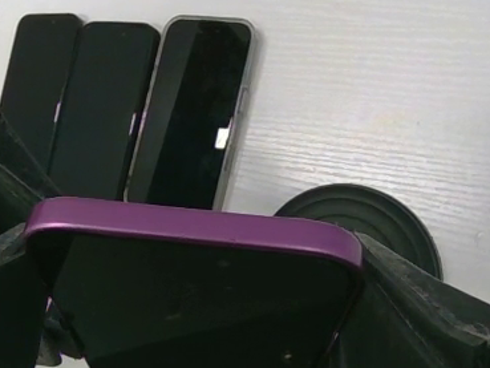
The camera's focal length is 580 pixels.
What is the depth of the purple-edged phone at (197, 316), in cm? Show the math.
Physical size ≈ 6.3 cm
Edges: (56, 303), (337, 330)
Size in pixels = √((337 - 56)² + (330 - 303)²) = 282 px
Distance = focal length × physical size / size in pixels = 580 × 6.3 / 282 = 13.0 cm
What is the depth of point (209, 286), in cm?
11.8
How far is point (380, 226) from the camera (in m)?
0.34
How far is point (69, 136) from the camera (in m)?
0.46
